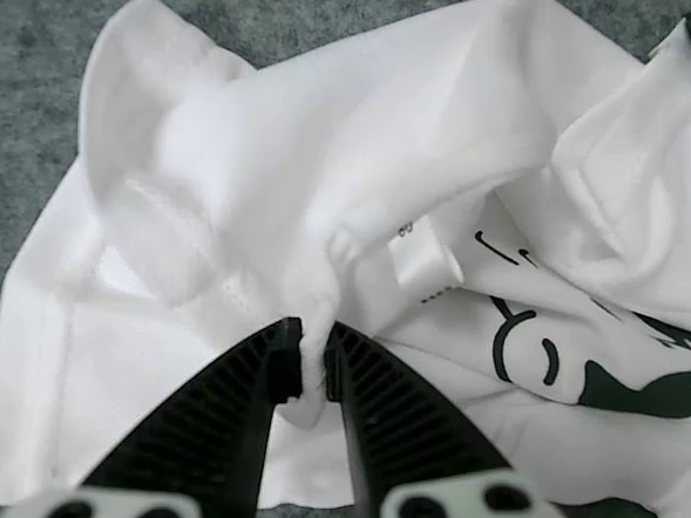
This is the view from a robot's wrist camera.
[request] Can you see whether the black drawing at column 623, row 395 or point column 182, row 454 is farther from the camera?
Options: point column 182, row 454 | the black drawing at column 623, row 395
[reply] the black drawing at column 623, row 395
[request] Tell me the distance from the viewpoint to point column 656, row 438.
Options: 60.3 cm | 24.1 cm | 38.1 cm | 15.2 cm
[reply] 15.2 cm
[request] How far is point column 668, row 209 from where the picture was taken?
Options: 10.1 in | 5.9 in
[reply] 5.9 in
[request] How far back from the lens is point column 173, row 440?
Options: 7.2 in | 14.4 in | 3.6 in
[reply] 3.6 in
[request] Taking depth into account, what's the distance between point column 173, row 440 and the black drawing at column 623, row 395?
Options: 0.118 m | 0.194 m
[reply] 0.118 m
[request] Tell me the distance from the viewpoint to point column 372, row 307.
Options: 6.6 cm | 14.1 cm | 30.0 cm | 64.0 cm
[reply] 14.1 cm
